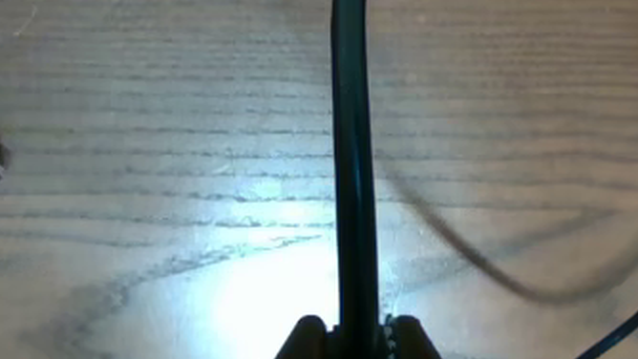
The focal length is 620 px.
Input: Could you estimate how far point x=174, y=277 is from the camera?
Output: 0.228 m
Input: Could you estimate how far point x=319, y=130 is from the camera?
Output: 0.213 m
Input: Could you estimate how far point x=392, y=333 is from the camera?
Output: 0.089 m
Input: Could you estimate how far point x=514, y=12 is from the camera?
Output: 0.205 m
Input: Could you estimate how far point x=197, y=358 is from the camera?
Output: 0.242 m
Input: Could you estimate how far point x=48, y=319 is from the camera?
Output: 0.228 m
